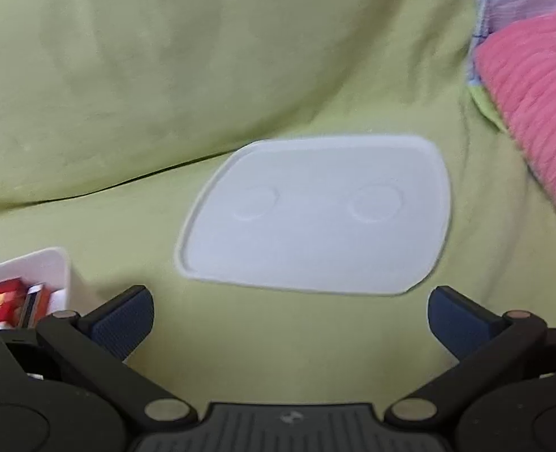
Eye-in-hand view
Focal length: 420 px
- What's the distance to the spot at pixel 462,84 from the camera position?
1. 0.319 m
2. 0.205 m
3. 0.497 m
4. 0.132 m
- 3.
- Of the two, the spot at pixel 230,72 and the spot at pixel 505,242, which is closest to the camera?
1. the spot at pixel 230,72
2. the spot at pixel 505,242
- 2.
- distance camera the spot at pixel 184,238
1. 0.476 m
2. 0.336 m
3. 0.238 m
- 1.
- camera to the spot at pixel 16,363 longer than camera to the spot at pixel 151,280?
1. Yes
2. No
- 2.
- Say the depth of the spot at pixel 354,160.
1. 0.488 m
2. 0.306 m
- 1.
